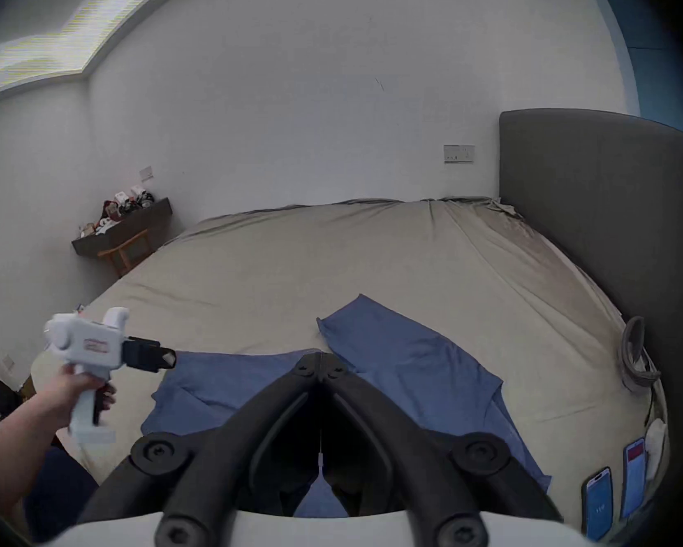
Seen from the camera, point [252, 257] lies at a depth of eighty-five centimetres.
Seen from the camera, point [437, 281] lies at a depth of sixty centimetres.
Seen from the camera, point [206, 374] lies at a depth of forty-one centimetres.
Seen from the camera, point [424, 271] lies at a depth of sixty-four centimetres.
Seen from the camera, point [355, 218] lies at a depth of one hundred six centimetres.
Seen from the camera, point [361, 187] lies at a depth of one hundred twenty-five centimetres.
